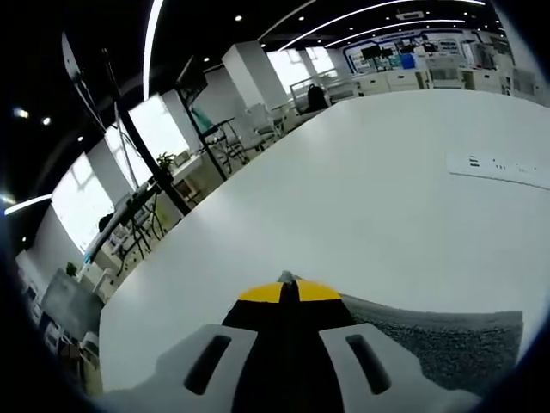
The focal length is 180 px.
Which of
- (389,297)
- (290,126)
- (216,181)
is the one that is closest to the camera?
(389,297)

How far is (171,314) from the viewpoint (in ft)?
0.500

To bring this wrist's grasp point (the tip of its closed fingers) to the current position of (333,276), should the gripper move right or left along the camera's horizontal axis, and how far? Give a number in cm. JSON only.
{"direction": "right", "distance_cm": 2.6}

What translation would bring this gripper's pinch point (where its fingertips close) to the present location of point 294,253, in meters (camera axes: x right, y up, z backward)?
(-0.002, 0.006, -0.037)

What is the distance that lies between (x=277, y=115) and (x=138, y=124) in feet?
10.882

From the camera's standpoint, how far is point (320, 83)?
7.330 ft

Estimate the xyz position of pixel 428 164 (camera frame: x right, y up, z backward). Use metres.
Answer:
(0.174, 0.043, -0.166)

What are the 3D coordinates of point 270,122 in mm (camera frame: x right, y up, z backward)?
(-244, 1325, -2907)

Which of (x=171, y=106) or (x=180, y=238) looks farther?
(x=171, y=106)

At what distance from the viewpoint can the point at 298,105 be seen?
8.087 feet

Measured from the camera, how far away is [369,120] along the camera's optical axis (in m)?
0.369

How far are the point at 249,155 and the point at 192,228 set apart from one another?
9.738 feet

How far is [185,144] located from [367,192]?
464.0cm

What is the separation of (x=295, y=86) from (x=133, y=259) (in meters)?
4.414

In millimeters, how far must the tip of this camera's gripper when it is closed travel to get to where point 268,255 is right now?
56

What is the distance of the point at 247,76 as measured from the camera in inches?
129.13

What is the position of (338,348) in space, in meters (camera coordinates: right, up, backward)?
(0.018, -0.051, -0.045)

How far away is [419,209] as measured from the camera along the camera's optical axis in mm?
131

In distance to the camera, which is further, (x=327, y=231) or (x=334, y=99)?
(x=334, y=99)

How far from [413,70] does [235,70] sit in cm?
368.1

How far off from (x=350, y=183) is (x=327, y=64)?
23.484 ft

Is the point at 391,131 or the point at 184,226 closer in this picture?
the point at 391,131

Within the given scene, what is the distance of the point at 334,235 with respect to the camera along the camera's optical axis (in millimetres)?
160

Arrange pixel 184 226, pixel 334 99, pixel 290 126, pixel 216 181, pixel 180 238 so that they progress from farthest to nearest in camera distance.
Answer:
pixel 290 126 > pixel 216 181 > pixel 334 99 > pixel 184 226 > pixel 180 238

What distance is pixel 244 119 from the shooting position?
438.6 centimetres

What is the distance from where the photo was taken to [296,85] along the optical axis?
2440mm

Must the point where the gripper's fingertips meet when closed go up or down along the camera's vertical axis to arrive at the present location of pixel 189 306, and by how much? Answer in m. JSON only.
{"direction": "down", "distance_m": 0.062}
